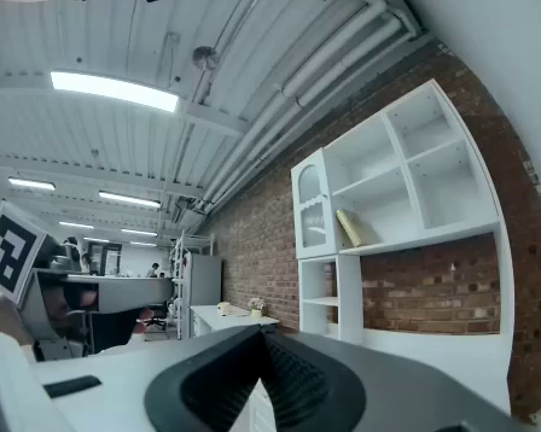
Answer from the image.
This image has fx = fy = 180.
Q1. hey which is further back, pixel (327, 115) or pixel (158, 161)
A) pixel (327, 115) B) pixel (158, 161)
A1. B

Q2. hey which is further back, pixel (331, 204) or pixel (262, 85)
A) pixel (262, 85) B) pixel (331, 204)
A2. A

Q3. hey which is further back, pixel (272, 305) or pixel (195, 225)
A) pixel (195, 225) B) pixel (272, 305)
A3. A

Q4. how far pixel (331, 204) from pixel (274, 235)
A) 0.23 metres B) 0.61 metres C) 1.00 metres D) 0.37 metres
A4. C

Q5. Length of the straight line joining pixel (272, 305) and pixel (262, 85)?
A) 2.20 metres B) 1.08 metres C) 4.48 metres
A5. A

